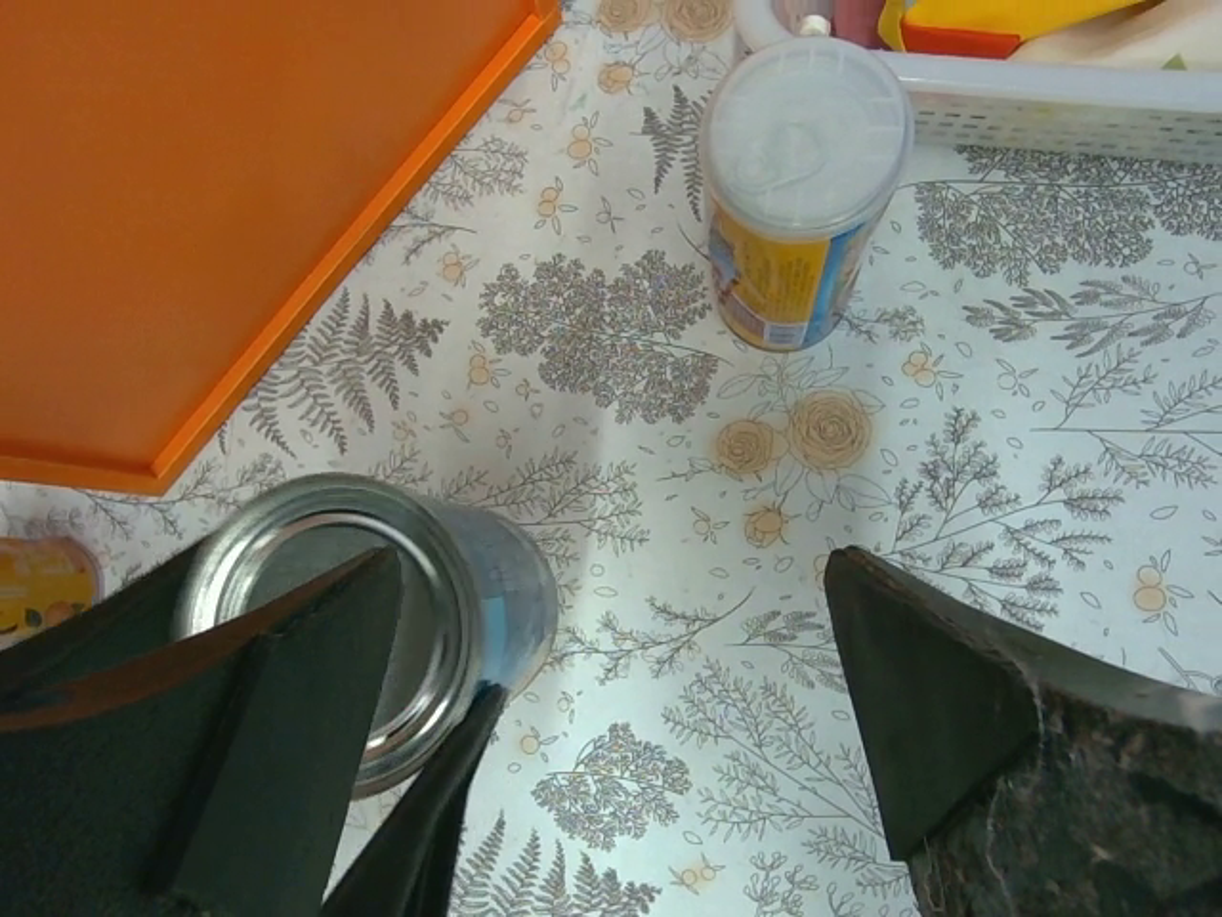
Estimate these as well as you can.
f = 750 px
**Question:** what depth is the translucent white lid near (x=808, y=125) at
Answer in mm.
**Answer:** 230 mm.

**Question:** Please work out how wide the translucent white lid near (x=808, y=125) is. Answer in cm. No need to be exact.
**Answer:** 6 cm.

